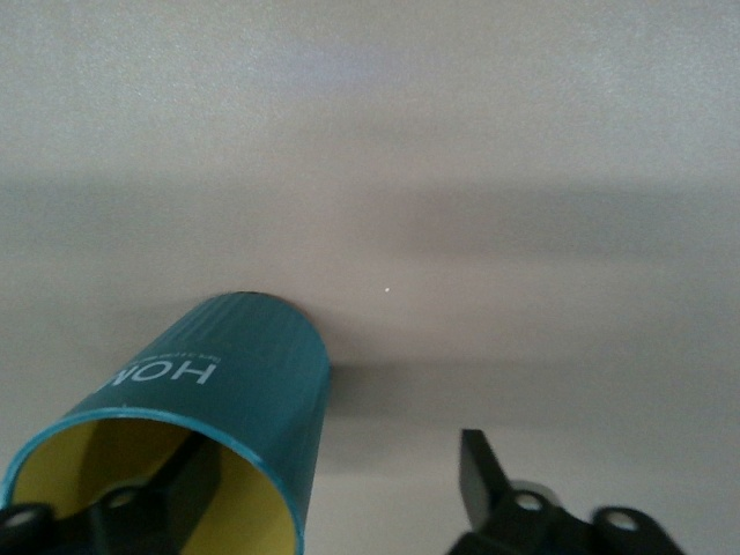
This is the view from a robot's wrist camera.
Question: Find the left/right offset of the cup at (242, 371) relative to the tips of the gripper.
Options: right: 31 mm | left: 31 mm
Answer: left: 31 mm

